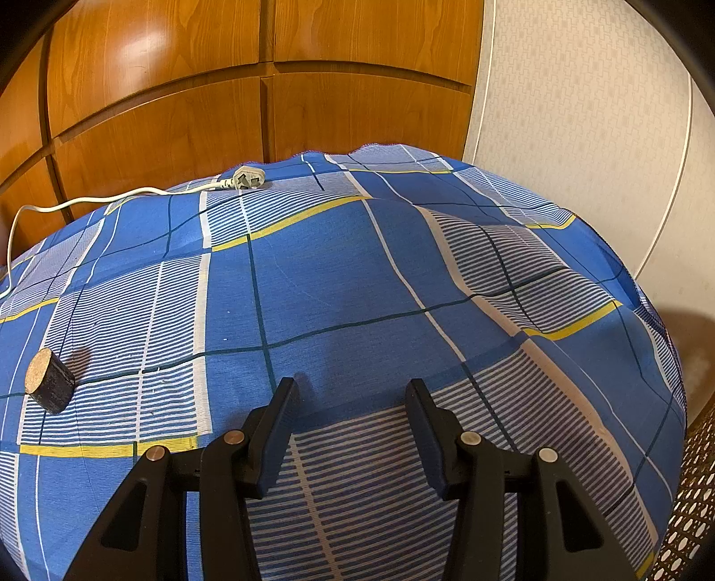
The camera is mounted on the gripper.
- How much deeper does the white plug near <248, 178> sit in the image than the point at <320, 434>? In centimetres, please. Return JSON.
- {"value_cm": 16}
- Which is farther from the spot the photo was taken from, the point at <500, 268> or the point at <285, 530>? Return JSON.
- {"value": "point at <500, 268>"}
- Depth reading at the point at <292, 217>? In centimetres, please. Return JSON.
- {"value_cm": 21}
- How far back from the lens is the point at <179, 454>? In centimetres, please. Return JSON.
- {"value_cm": 7}
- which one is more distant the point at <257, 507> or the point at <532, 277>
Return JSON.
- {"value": "point at <532, 277>"}
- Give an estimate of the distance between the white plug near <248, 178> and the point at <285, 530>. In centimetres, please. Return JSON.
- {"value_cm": 31}
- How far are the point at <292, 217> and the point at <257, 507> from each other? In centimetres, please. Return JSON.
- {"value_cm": 20}
